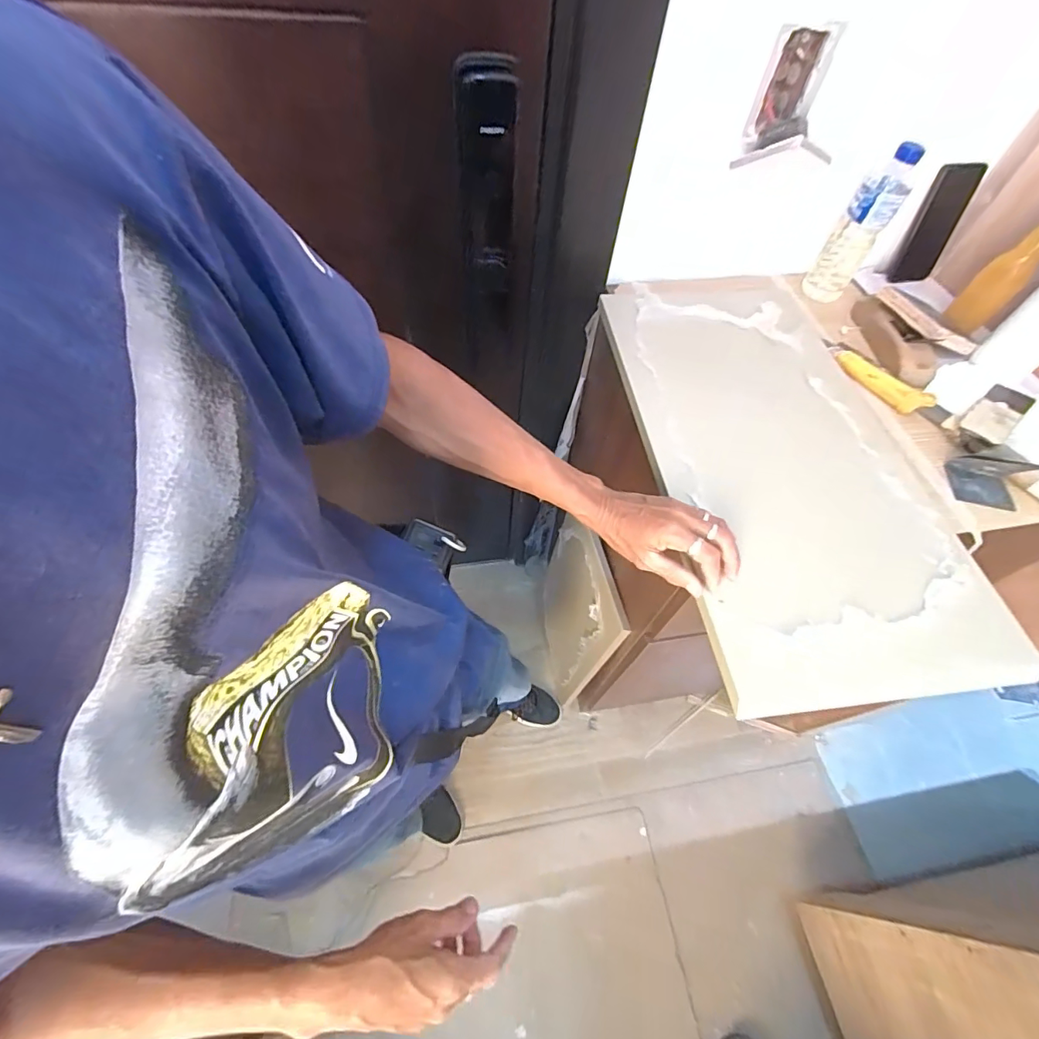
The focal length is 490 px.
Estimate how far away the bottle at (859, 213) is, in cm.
77.1
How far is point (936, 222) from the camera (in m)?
0.84
